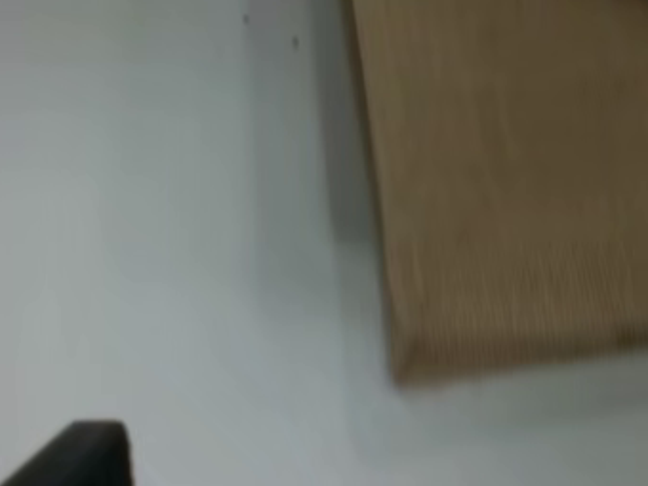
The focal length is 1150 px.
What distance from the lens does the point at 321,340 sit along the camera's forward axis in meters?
0.424

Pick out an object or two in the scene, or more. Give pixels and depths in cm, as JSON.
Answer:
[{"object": "bare white table", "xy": [12, 136], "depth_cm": 45.2}]

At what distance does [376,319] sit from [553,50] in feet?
0.383

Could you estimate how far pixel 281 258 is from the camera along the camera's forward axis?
1.423 feet

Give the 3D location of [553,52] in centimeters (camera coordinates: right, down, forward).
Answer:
(8.2, -6.8, 40.7)

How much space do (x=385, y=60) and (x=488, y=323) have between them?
10.2 centimetres

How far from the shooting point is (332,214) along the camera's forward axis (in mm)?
439

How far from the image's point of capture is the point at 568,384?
1.373ft

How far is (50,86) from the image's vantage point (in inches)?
18.05

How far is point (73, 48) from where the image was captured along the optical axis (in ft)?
1.523

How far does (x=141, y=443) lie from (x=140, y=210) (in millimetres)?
87

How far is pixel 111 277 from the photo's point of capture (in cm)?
43.2

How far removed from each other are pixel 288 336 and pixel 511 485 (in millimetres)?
96

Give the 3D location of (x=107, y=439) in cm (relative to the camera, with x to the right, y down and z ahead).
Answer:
(-2.1, 1.9, 11.6)

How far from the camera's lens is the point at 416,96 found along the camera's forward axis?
0.395m
